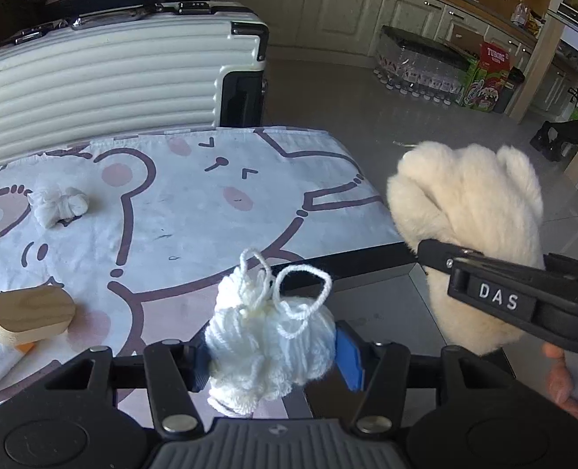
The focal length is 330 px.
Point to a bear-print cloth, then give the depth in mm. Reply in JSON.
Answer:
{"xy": [172, 212], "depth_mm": 378}

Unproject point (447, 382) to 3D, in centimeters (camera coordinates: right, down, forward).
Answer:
(4.2, 3.8, 7.3)

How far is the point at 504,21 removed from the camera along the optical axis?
1.239 metres

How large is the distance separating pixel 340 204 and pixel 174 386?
38.4cm

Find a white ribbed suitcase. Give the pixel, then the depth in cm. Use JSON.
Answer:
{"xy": [110, 75], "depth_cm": 37.7}

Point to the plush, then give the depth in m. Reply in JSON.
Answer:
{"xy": [467, 212], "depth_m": 0.171}

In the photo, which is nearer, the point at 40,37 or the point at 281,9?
the point at 40,37

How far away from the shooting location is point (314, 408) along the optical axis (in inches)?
10.08

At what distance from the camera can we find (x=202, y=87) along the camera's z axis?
0.447 meters

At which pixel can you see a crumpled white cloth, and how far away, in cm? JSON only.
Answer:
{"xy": [60, 203], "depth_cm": 32.4}

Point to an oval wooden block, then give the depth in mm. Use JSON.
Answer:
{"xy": [31, 315], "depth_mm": 213}

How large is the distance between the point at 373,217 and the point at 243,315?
0.342 metres

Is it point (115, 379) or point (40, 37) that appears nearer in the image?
point (115, 379)

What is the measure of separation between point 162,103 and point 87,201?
0.193m

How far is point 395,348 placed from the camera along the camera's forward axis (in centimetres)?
9.4

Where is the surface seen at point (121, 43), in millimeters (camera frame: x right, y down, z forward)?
(-221, -263, 348)

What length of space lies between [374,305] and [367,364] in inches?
9.83

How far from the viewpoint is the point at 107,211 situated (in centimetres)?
36.2

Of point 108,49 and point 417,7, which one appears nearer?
point 108,49

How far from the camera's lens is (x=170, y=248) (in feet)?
1.125

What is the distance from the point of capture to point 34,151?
1.315 feet

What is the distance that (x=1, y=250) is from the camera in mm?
294
